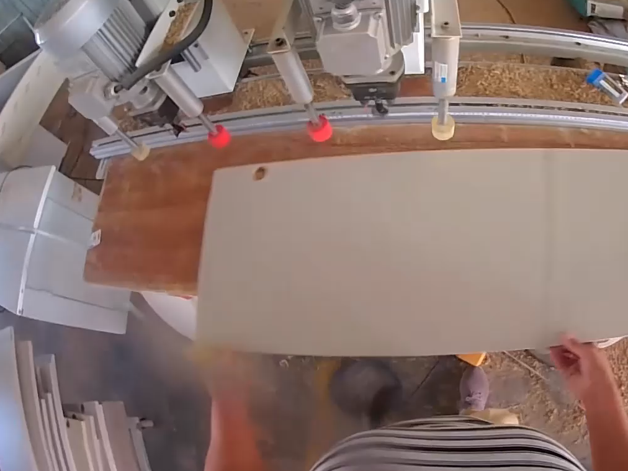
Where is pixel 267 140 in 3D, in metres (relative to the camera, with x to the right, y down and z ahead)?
(-0.108, -0.206, 0.813)

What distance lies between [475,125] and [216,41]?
59.4 cm

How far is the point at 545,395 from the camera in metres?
1.086

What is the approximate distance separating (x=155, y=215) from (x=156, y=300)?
0.216m

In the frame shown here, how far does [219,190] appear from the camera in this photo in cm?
77.4

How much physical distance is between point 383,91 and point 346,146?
0.649 feet

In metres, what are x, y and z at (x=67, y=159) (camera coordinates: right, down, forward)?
(-1.641, -0.468, 2.063)

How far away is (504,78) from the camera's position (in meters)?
0.672

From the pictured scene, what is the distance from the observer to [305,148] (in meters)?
0.783

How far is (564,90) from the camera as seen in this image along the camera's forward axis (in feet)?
2.054

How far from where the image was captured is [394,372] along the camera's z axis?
135.1cm

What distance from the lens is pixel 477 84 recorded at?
68.7 centimetres

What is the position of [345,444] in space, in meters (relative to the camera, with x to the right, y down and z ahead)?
(0.021, 0.194, 0.317)

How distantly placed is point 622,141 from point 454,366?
94.6cm

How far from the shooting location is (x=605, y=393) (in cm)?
39.1

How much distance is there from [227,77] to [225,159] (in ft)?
0.631

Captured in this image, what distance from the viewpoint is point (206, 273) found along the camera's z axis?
720 mm

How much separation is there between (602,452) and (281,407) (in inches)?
46.54
